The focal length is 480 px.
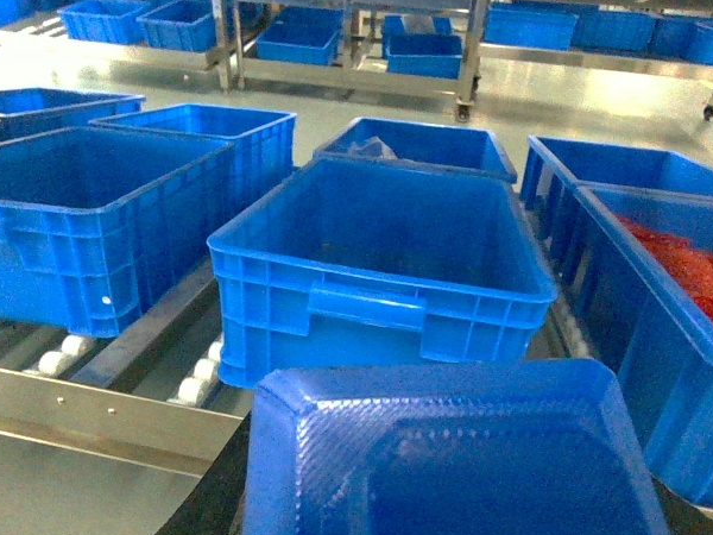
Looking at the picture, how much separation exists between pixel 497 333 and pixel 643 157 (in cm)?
96.7

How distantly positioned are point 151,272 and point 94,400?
18.8 cm

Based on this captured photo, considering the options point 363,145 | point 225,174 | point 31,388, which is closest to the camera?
point 31,388

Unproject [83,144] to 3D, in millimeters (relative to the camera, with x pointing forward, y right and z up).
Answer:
(906, -512, 231)

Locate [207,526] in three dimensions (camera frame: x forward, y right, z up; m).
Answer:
(0.067, -0.021, -0.037)

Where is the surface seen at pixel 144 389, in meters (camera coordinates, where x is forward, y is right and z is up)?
(0.540, -0.242, -0.139)

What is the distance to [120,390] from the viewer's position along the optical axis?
0.502 metres

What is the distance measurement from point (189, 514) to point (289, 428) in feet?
0.060

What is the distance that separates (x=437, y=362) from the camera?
46.2cm

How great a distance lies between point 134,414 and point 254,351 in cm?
13.8

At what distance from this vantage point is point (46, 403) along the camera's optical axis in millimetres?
501

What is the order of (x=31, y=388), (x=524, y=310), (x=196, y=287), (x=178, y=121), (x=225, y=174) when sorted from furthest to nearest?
1. (x=178, y=121)
2. (x=225, y=174)
3. (x=196, y=287)
4. (x=31, y=388)
5. (x=524, y=310)

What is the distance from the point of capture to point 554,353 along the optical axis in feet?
2.026

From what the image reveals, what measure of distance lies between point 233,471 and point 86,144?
100.0 cm

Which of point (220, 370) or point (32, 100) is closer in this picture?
point (220, 370)

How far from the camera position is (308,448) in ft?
0.227

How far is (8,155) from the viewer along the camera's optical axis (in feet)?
2.464

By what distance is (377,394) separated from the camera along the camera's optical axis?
76mm

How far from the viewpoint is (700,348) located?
0.362 meters

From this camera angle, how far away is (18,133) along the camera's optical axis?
93.0cm

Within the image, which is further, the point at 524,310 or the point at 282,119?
the point at 282,119

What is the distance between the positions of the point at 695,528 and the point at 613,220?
0.626 meters
